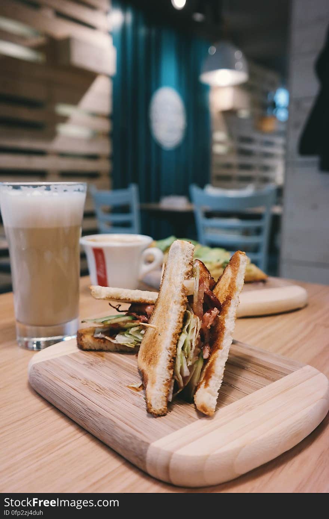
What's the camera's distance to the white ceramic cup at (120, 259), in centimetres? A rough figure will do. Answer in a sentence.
The white ceramic cup at (120, 259) is at a depth of 74 cm.
